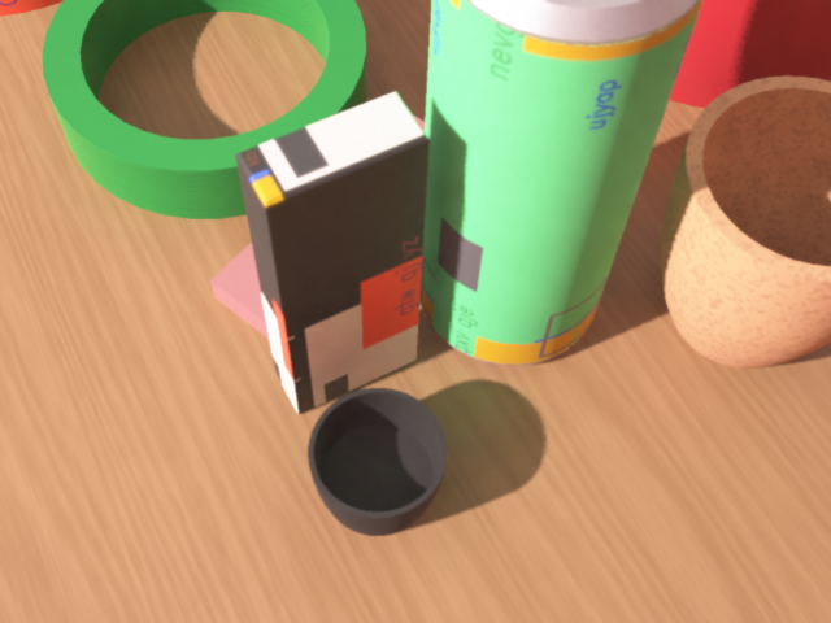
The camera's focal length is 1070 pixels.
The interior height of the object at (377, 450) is 16 millimeters.
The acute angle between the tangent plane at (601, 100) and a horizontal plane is 90°.
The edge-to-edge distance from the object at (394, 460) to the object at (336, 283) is 10 millimeters.
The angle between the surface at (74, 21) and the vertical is 90°.
